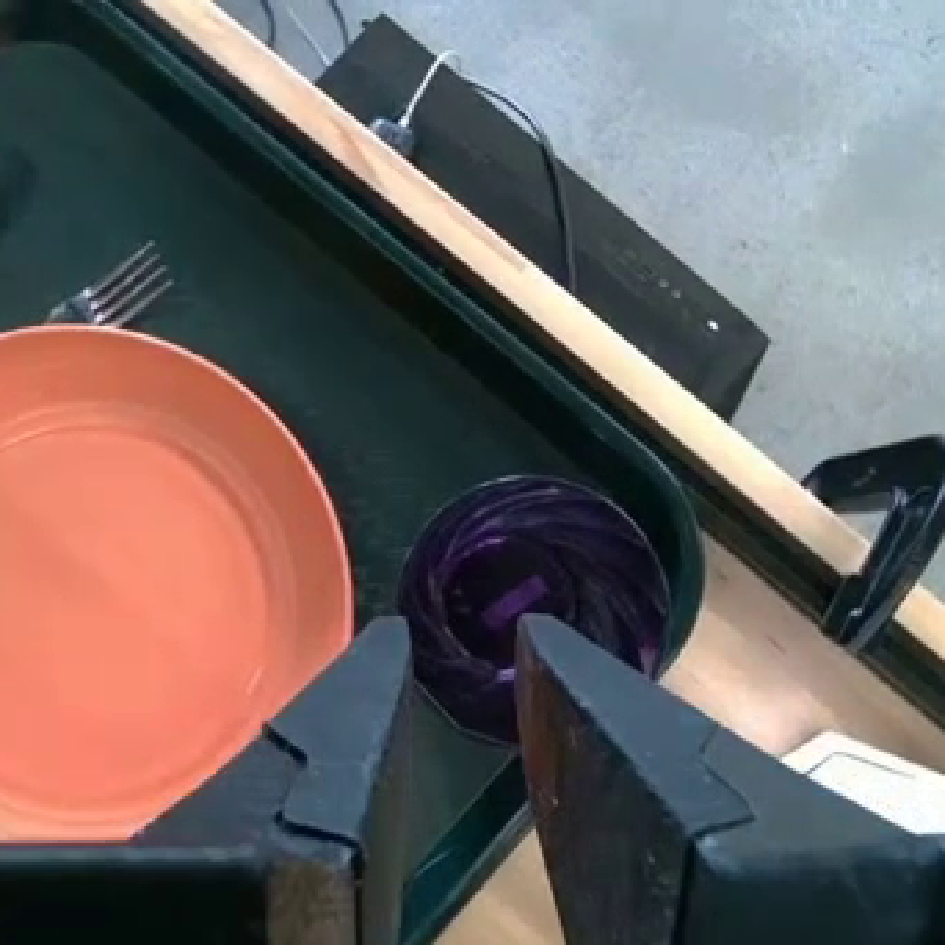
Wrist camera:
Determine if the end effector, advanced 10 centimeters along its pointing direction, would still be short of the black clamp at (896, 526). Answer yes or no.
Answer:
Yes.
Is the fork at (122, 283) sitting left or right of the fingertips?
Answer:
Left.
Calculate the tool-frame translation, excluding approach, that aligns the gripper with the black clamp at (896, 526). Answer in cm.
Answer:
20.4 centimeters right / 8.7 centimeters down.
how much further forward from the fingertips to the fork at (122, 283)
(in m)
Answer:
0.337 meters.
